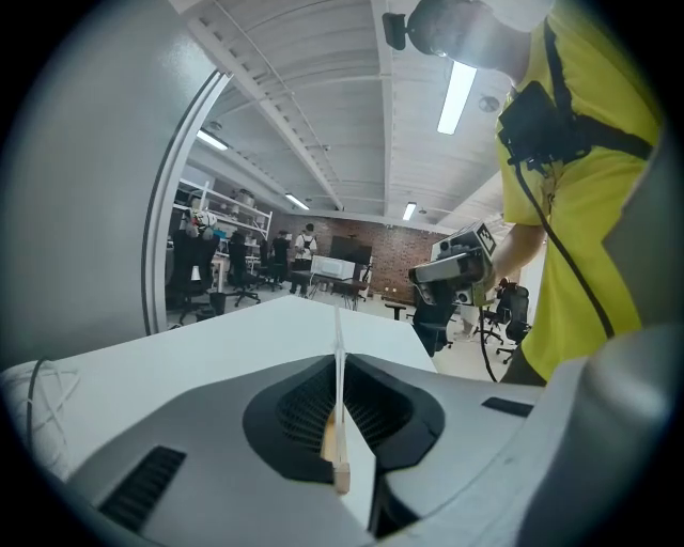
**How much further from the lens than the spot at pixel (389, 165) is the spot at pixel (405, 282)?
Options: 8.6 ft | 4.4 ft | 2.3 ft**
8.6 ft

**please estimate depth for the spot at pixel (277, 205)
Options: 15.7 ft | 25.6 ft**
15.7 ft

**Which lies at a shorter distance from the camera: the spot at pixel (262, 131) or the spot at pixel (487, 213)?
Options: the spot at pixel (262, 131) | the spot at pixel (487, 213)**
the spot at pixel (262, 131)

**Please report the distance between the lens and the spot at pixel (410, 229).
Options: 11.5 ft | 7.8 ft | 5.3 ft | 16.9 ft**
16.9 ft

**In this picture, how far from the camera is the spot at pixel (387, 230)?
Options: 17.2 ft | 10.4 ft**
17.2 ft

**From the spot at pixel (410, 229), how far is the spot at pixel (487, 213)?
Options: 3.8 ft | 0.9 ft | 7.9 ft | 1.8 ft**
7.9 ft

